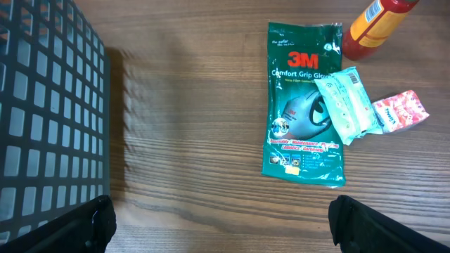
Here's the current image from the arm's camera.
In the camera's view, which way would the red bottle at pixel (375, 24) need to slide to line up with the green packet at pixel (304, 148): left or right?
Left.

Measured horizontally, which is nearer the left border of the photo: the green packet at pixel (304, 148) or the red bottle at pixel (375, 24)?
The green packet.

